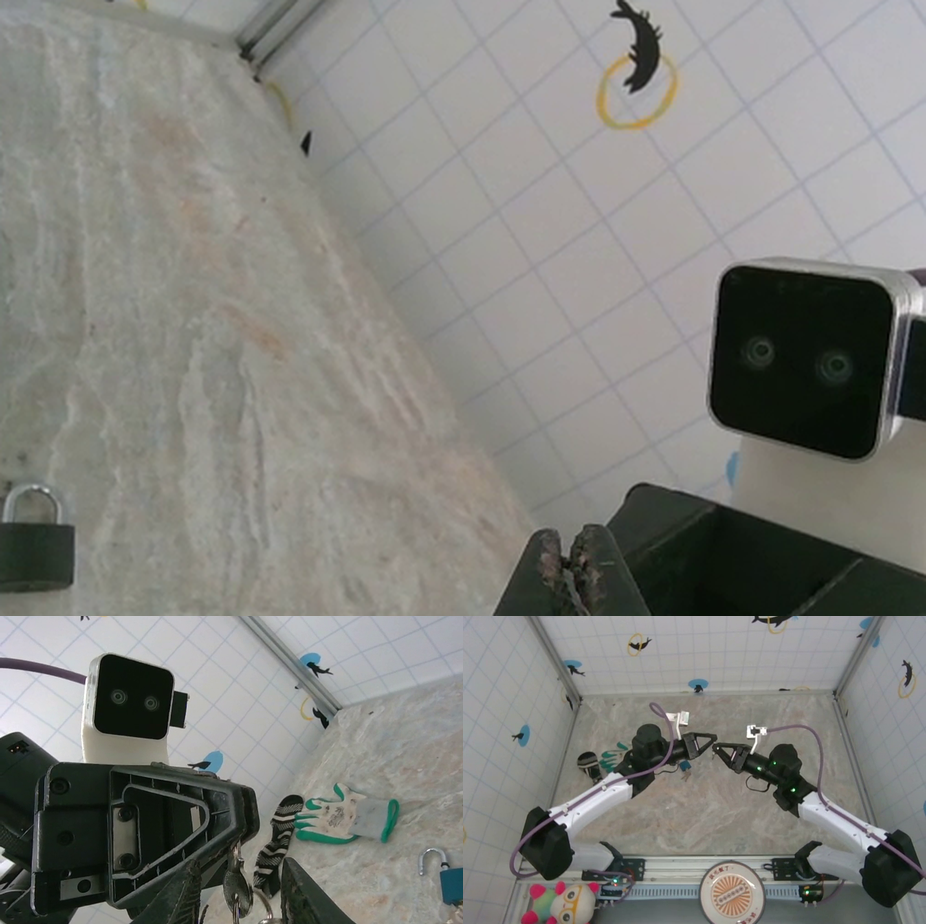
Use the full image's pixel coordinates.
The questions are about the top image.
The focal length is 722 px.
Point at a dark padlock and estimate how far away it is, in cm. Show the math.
Location: (28, 539)
Opposite edges: (29, 482), (29, 591)
Size in the image = 591 − 482 = 109 px
Actual size ≈ 5.1 cm
Distance = focal length × actual size / size in the image = 722 × 5.1 / 109 = 33.8 cm
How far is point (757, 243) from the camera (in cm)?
65.7
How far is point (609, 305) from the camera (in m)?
0.708
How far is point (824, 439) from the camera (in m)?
0.160
